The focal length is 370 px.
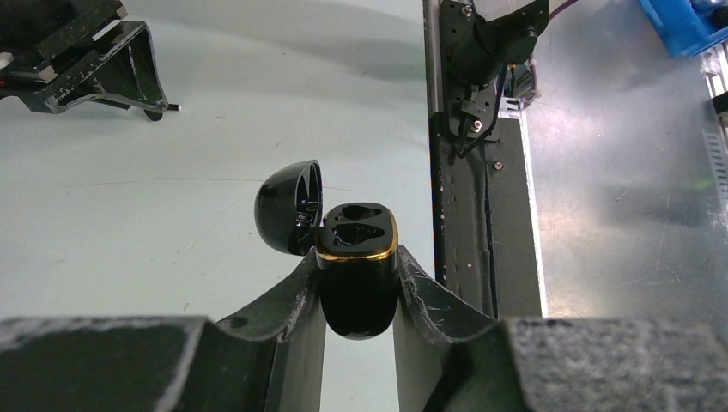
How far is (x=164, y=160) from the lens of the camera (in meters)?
0.351

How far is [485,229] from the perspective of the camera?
0.424 m

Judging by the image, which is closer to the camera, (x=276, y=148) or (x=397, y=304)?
(x=397, y=304)

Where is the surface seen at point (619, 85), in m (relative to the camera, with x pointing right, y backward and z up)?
(0.382, -0.553, 0.183)

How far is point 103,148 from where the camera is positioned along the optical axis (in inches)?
13.35

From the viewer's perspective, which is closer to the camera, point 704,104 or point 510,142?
point 510,142

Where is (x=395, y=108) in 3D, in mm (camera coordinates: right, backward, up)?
(34, -436, 115)

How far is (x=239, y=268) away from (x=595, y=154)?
0.477 m

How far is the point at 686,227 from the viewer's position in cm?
51.4

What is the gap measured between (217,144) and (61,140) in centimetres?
13.3

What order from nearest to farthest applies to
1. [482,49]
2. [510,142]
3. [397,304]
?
[397,304] < [482,49] < [510,142]

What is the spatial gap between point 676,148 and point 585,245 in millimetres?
256

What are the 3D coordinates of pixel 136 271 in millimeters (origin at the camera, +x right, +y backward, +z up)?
(-202, -322, -57)

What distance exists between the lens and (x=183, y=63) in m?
0.379

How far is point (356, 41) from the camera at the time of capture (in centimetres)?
44.5

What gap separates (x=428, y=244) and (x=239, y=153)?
22.0cm

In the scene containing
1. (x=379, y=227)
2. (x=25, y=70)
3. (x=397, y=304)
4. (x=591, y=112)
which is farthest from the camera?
(x=591, y=112)

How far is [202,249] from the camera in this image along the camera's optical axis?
34.1 centimetres

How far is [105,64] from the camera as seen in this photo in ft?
0.868

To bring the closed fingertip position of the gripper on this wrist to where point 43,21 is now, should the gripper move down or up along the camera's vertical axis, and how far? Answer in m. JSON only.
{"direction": "up", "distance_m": 0.132}

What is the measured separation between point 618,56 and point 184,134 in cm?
63.0

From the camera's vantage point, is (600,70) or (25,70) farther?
(600,70)

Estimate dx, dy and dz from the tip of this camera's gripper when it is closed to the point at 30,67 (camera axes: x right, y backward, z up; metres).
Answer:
(-0.191, -0.060, 0.099)

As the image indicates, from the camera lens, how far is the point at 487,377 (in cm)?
3.0

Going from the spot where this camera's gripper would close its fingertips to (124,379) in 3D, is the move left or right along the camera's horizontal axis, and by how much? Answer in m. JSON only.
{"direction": "left", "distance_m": 0.019}

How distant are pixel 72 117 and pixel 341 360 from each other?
0.400 meters

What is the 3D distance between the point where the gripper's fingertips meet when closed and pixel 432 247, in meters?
0.266
